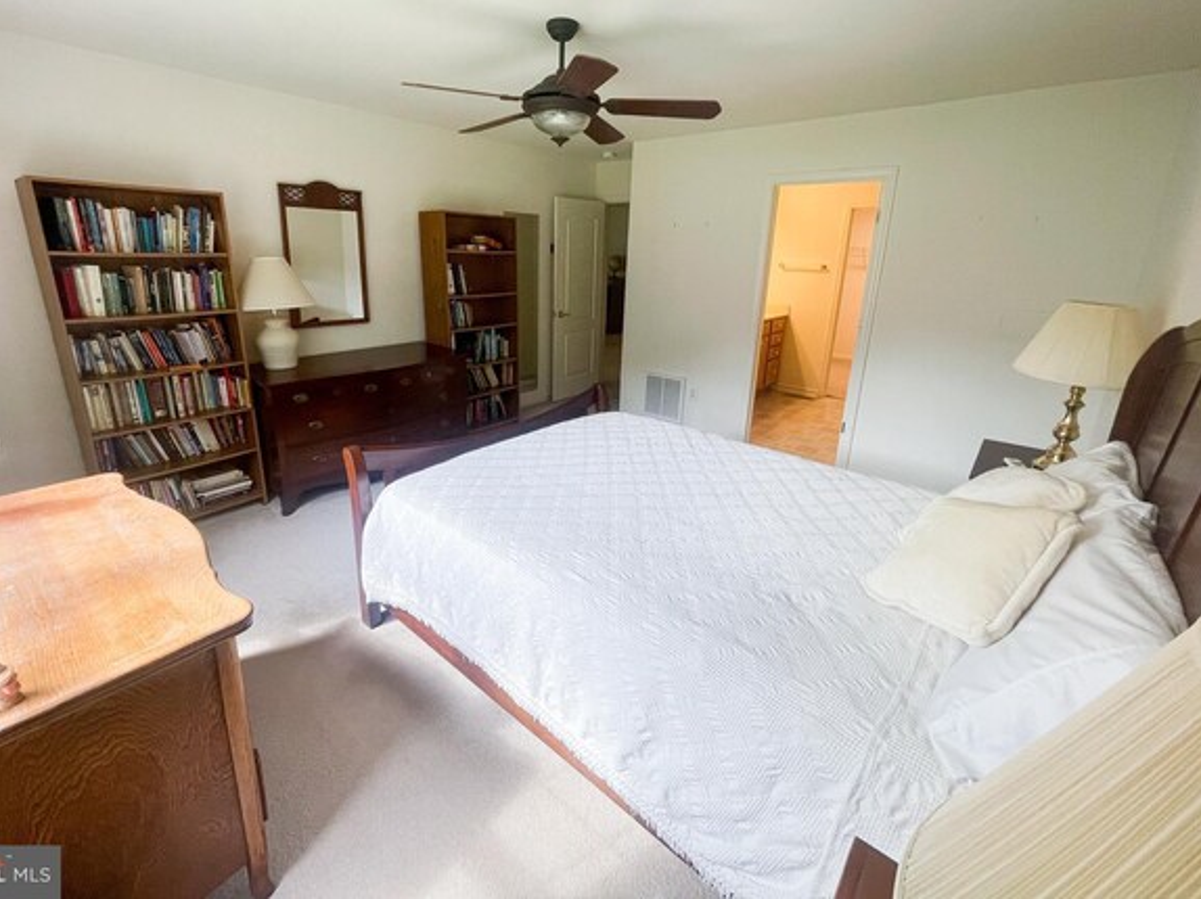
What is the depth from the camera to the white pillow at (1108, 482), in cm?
136.4
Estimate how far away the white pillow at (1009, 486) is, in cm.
130.7
